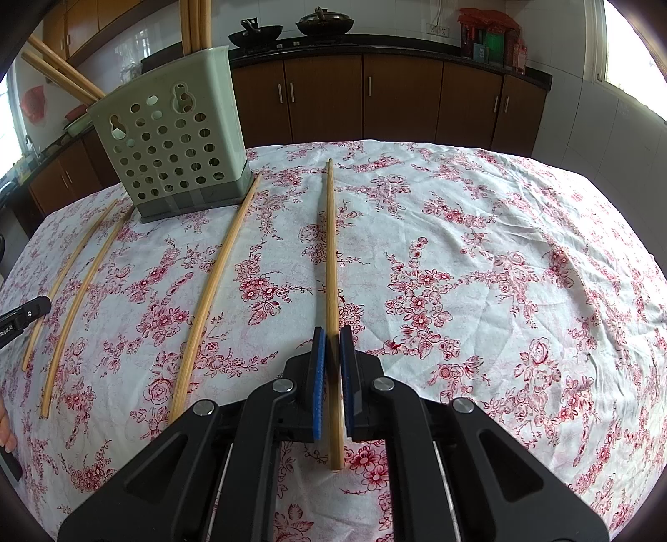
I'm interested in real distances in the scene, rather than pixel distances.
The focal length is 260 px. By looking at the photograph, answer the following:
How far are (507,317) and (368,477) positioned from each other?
12.1 centimetres

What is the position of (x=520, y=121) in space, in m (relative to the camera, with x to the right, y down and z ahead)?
(1.158, -0.919, 1.062)

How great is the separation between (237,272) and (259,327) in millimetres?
48

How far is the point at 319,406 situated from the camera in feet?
0.240

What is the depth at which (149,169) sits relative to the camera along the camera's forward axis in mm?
179

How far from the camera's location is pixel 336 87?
41.02 inches

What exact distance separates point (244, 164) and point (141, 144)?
10.5 cm

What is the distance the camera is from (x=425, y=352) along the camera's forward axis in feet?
0.407

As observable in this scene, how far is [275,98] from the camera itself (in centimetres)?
106.9

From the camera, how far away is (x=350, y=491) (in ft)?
0.267

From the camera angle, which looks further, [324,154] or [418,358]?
[324,154]

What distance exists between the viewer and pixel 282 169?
0.856 feet

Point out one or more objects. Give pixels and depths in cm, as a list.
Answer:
- cloth (500, 271): 15.7 cm
- holder (179, 137): 16.3 cm

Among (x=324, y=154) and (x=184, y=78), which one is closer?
(x=184, y=78)

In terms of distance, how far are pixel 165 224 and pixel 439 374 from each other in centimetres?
26.0

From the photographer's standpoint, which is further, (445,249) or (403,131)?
(403,131)

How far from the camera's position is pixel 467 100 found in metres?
1.039

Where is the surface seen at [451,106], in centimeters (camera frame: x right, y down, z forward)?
(64.6, -89.2, 108.3)
